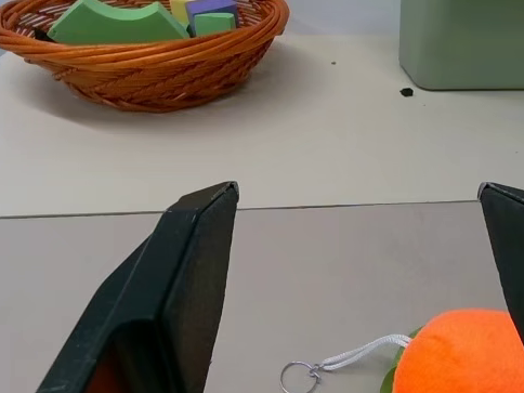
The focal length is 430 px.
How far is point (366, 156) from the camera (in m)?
0.330
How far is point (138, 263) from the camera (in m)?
0.066
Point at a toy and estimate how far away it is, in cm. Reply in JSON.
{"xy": [89, 22], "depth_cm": 36.2}
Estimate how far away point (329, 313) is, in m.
0.208
